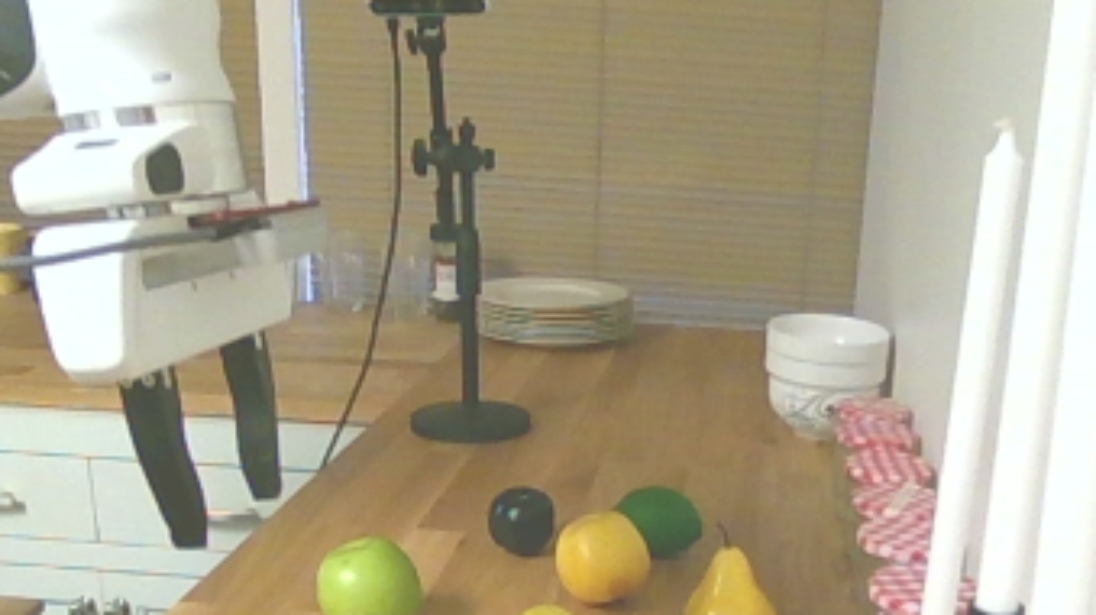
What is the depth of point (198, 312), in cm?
65.8
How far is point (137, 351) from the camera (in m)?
0.600
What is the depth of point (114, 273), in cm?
58.0
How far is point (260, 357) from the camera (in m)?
0.737
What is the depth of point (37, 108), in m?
0.678
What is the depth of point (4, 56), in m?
0.620
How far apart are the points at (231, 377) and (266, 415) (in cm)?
3.0
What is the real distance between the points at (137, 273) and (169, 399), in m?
0.068
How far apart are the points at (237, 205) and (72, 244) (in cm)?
13.7
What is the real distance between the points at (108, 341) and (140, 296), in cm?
3.2
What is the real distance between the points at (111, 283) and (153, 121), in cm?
9.3
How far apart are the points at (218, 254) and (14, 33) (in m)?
0.140
